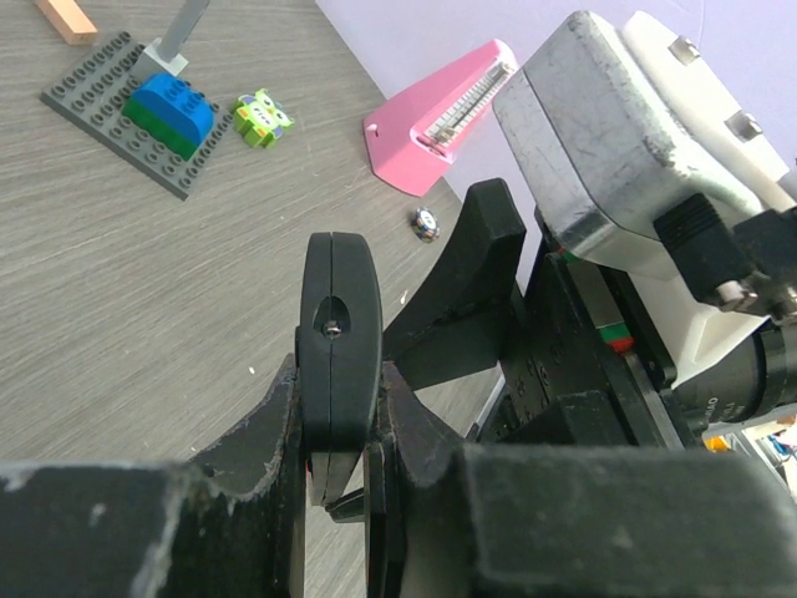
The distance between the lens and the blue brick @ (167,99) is 42.6 cm.
